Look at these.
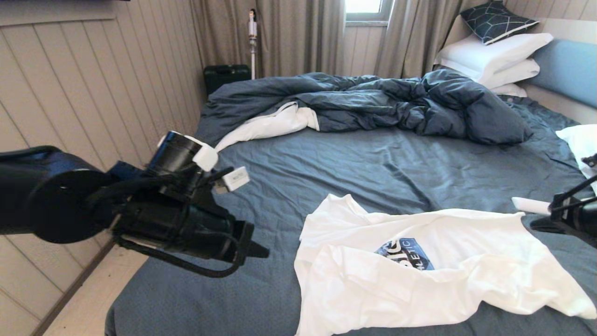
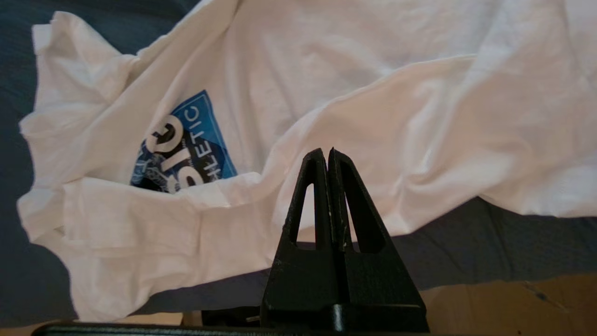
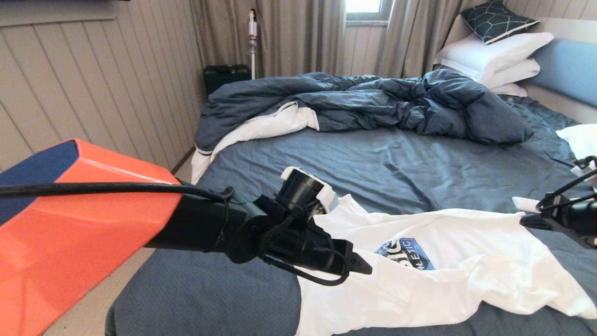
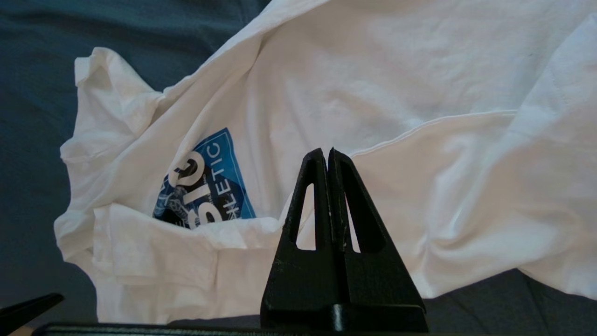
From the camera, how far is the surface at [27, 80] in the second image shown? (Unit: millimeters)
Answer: 410 millimeters
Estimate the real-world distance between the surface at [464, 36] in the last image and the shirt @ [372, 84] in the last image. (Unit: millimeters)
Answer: 71 millimeters
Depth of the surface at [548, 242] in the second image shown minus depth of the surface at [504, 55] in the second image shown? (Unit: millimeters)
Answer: 54 millimeters
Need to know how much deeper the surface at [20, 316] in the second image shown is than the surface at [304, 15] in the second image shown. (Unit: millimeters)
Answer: 236 millimeters
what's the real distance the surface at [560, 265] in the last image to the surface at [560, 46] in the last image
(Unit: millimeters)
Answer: 142 millimeters
